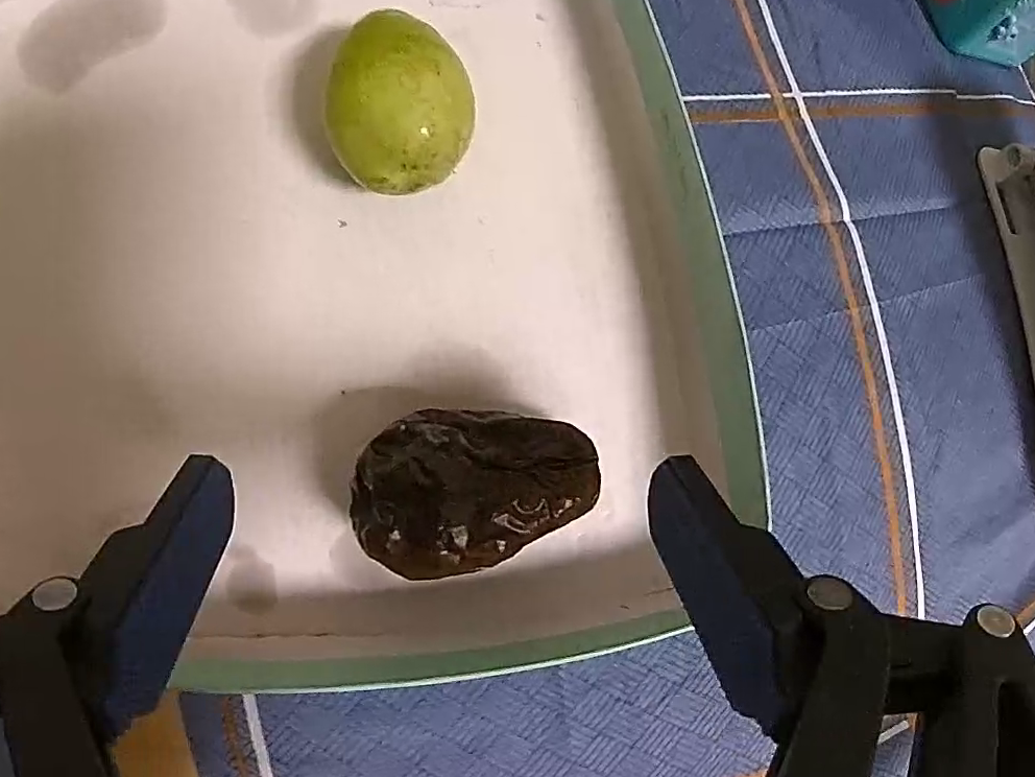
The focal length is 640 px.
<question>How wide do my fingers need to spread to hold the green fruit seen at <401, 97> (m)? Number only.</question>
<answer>0.036</answer>
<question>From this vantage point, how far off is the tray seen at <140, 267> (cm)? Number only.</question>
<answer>16.6</answer>
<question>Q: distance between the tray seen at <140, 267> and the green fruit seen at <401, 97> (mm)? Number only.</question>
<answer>87</answer>
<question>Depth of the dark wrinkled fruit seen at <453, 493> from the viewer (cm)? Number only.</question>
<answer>12.4</answer>
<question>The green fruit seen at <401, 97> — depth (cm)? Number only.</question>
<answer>14.4</answer>
